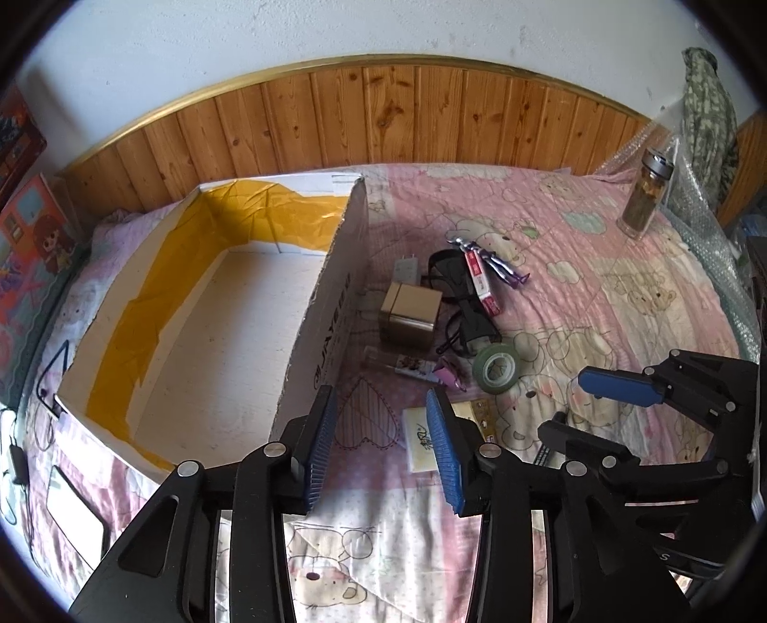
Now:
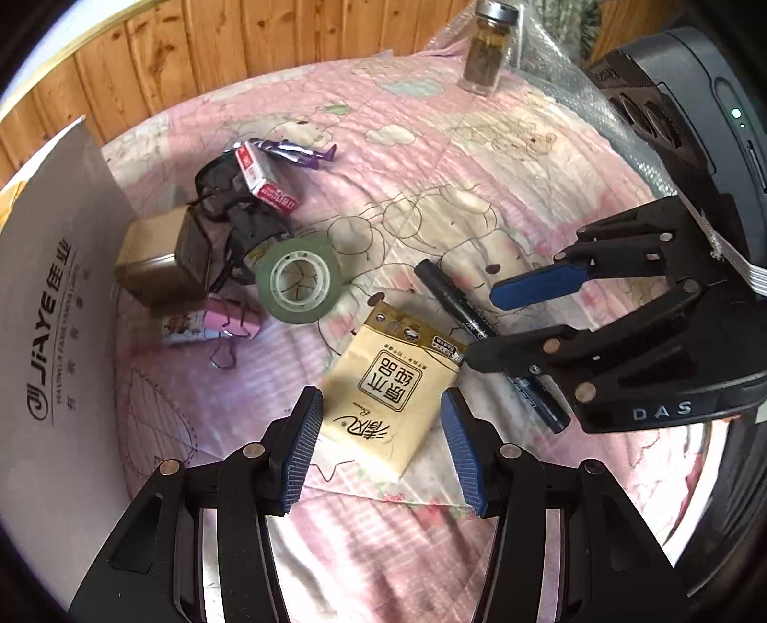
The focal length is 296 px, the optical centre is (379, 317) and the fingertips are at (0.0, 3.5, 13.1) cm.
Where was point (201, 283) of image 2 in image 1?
[430, 343]
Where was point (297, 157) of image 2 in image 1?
[504, 275]
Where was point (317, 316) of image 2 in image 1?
[498, 392]
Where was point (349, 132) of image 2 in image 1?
[536, 259]
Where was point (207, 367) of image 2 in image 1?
[422, 397]
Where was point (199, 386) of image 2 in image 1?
[414, 407]
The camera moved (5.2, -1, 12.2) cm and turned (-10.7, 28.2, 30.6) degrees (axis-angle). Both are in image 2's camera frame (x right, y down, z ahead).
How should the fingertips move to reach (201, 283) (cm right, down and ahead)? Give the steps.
In image 1: (430, 343)
Lens distortion: too large to triangulate
Depth ≈ 16.1 cm
Right of the camera ≈ -11.2 cm
Down from the camera ≈ -2.2 cm
Offset = (right, down, depth) - fingertips = (-11.2, -2.2, 16.1) - (0.0, 3.5, 13.1) = (-11.2, -5.7, 3.0) cm
Is that point where the fingertips would close? no
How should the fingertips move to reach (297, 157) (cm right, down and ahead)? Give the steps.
In image 1: (504, 275)
Lens distortion: too large to triangulate
Depth ≈ 21.1 cm
Right of the camera ≈ -6.7 cm
Down from the camera ≈ -13.1 cm
Offset = (right, down, depth) - fingertips = (-6.7, -13.1, 21.1) - (0.0, 3.5, 13.1) = (-6.7, -16.6, 8.0) cm
Is that point where the fingertips would close? no
